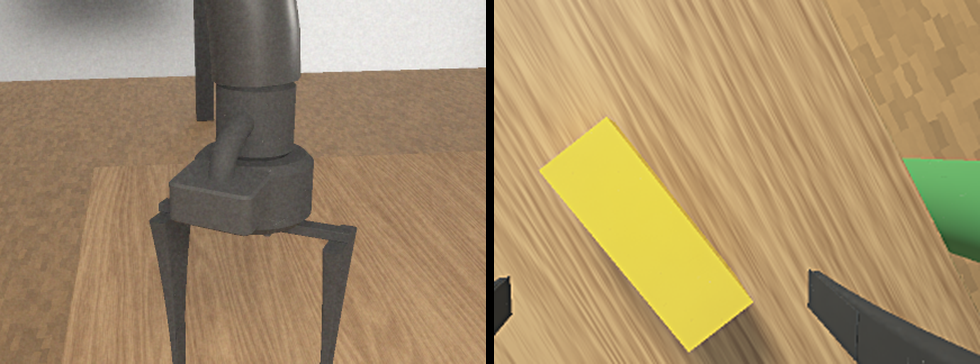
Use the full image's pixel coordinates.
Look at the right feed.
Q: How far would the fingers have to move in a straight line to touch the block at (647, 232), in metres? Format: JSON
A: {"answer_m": 0.081}
